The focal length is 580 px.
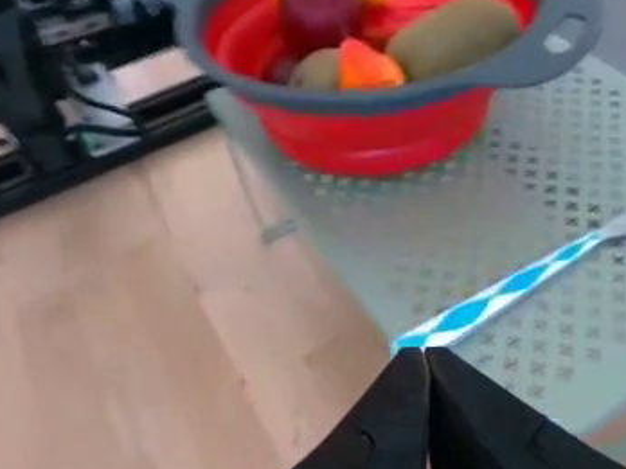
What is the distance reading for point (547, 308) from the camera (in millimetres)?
259

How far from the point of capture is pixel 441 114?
0.281 meters

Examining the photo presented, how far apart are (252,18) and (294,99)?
0.133 metres

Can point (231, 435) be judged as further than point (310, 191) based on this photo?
Yes

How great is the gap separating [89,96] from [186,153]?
15.0cm

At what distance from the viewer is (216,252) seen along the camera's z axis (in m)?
0.529

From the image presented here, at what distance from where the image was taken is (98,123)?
2.124 ft

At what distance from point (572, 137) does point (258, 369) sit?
0.898 feet

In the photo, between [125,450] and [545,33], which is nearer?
[545,33]

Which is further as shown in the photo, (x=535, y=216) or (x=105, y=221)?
(x=105, y=221)

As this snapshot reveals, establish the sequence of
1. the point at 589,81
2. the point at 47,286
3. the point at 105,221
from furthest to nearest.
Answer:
the point at 105,221, the point at 47,286, the point at 589,81

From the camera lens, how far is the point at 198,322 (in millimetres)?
479

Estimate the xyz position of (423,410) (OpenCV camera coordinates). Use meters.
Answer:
(0.015, 0.023, 0.075)

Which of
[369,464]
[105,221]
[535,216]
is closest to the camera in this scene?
[369,464]

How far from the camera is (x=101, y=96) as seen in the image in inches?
27.26

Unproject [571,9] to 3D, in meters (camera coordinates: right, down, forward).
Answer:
(0.125, -0.109, 0.276)

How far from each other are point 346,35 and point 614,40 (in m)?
2.277

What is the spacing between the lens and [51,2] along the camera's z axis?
0.424 meters

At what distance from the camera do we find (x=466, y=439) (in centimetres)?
7.1

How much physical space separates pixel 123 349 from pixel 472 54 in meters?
0.352

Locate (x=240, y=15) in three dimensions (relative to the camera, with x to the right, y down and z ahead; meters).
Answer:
(-0.044, -0.134, 0.368)

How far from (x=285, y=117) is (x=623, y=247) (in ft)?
0.591

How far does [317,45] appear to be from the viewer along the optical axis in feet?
1.032
